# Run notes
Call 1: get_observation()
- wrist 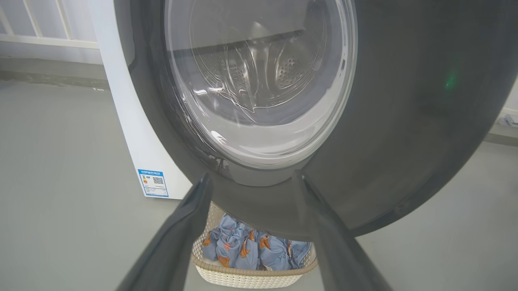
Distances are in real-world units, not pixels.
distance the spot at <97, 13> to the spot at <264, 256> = 0.584 m
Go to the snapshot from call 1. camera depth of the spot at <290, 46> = 0.398 m
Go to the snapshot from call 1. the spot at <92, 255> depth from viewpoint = 0.463 m
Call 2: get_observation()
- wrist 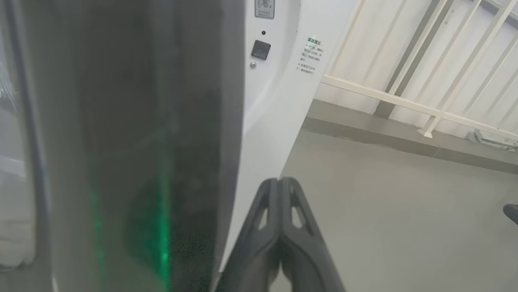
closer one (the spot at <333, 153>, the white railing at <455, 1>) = The white railing at <455, 1>
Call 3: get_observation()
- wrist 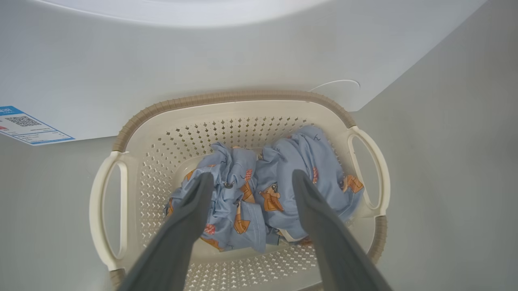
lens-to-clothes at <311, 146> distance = 0.260 m
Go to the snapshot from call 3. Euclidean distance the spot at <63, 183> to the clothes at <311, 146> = 0.393 m
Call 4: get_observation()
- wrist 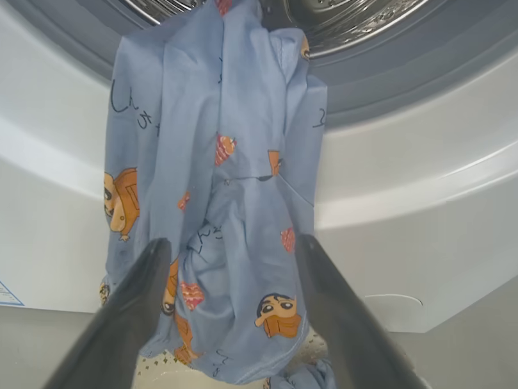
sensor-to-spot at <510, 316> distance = 0.504 m
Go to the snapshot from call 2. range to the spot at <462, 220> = 1.160 m
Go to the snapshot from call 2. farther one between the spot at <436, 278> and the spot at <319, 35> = The spot at <436, 278>
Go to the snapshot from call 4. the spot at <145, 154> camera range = 0.186 m
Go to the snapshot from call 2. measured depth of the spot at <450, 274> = 0.877 m
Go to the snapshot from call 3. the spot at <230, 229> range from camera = 0.263 m
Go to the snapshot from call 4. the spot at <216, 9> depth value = 0.174 m
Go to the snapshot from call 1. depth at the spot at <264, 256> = 0.461 m
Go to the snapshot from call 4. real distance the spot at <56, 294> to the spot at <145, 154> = 0.233 m
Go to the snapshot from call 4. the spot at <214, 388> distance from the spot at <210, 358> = 0.138 m
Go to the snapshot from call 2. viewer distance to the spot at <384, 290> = 0.759 m
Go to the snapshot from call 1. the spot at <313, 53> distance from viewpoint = 0.398 m
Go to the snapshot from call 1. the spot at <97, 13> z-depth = 0.329 m
